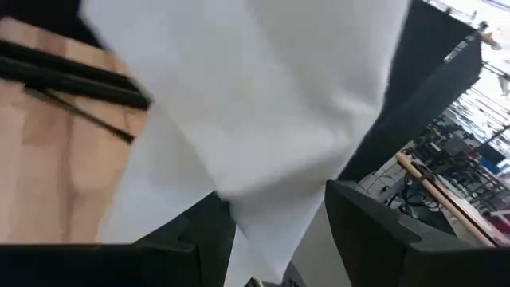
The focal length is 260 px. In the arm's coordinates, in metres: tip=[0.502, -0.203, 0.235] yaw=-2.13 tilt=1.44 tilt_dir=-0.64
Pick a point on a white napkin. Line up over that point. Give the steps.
White napkin: at (260, 71)
Where the gripper would land: (281, 188)
Offset right in the picture ≈ -0.032 m
Offset up in the picture ≈ 0.014 m
Picture right, in the arm's axes = (cos(yaw), sin(yaw)) = (cos(-2.13), sin(-2.13)) = (-0.531, -0.848)
Picture up, in the arm's axes = (-sin(yaw), cos(yaw)) = (0.848, -0.531)
Move = offset right · picture right + offset up · picture up = -0.032 · (-0.531, -0.848) + 0.014 · (0.848, -0.531) = (0.029, 0.020) m
Goal = tip + move = (0.502, -0.203) + (0.029, 0.020) = (0.531, -0.183) m
Length of the move = √(0.029² + 0.020²) = 0.035 m
Lined up before the move (within 0.02 m)? 0.035 ≥ 0.02, so no
